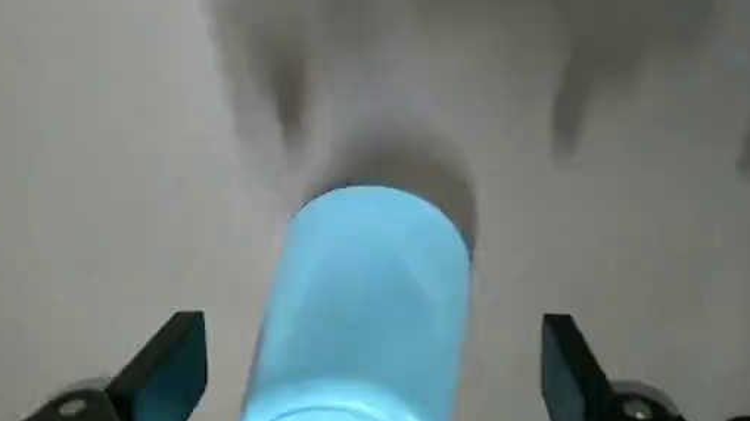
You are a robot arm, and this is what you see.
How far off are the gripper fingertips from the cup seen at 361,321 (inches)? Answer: The gap is 0.2 in.
